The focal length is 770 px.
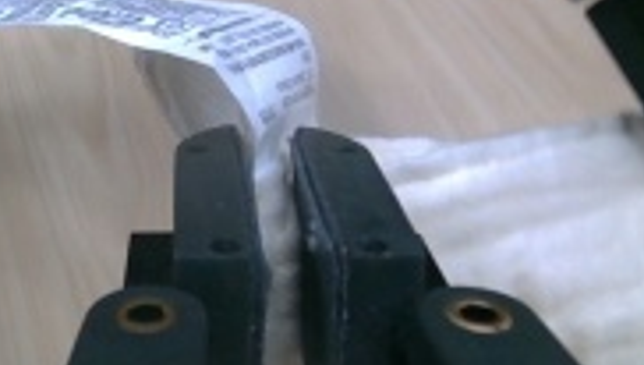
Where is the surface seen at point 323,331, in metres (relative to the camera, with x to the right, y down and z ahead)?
(0.000, 0.016, 0.083)

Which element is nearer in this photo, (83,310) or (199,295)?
(199,295)

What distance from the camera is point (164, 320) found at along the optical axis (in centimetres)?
6.9

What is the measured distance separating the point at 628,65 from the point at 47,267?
7.12 inches

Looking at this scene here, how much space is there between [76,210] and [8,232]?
0.96 inches

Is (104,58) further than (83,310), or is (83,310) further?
(104,58)

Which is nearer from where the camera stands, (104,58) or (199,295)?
(199,295)

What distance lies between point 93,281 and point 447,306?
0.188 meters

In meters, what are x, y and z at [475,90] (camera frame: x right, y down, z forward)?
(0.053, -0.033, 0.285)

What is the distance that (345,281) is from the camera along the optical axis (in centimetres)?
7.9

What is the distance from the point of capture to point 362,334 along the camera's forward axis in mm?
80

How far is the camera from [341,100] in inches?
11.22

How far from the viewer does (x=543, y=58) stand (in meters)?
0.293

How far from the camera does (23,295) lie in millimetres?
238

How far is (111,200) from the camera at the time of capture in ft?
0.857

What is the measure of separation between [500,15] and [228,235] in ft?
0.820

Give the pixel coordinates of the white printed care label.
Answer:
[157,23]

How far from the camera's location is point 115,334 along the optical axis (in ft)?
0.217
